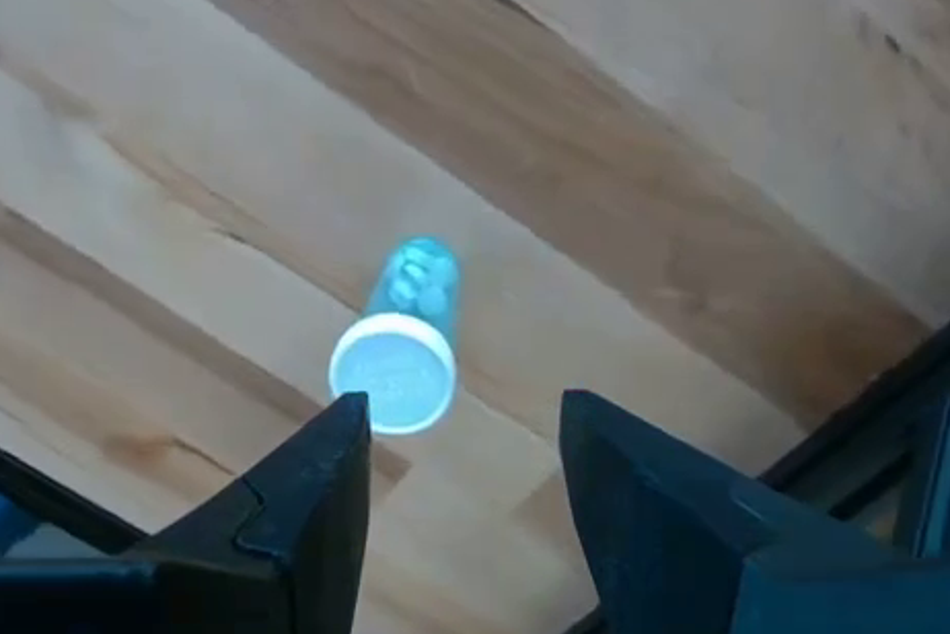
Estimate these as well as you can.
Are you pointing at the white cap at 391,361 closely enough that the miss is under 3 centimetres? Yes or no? yes
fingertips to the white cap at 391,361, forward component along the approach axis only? Still 2.9 centimetres.
